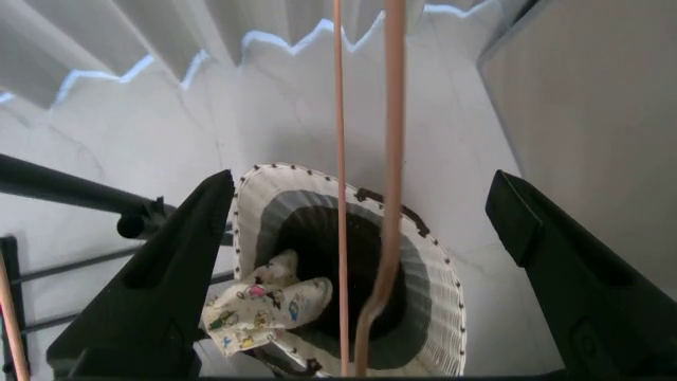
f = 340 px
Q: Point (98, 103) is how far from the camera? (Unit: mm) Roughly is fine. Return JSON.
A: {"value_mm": 1091}
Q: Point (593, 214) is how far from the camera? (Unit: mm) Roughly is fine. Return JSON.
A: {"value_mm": 922}
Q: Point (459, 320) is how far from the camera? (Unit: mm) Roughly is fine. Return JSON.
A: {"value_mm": 588}
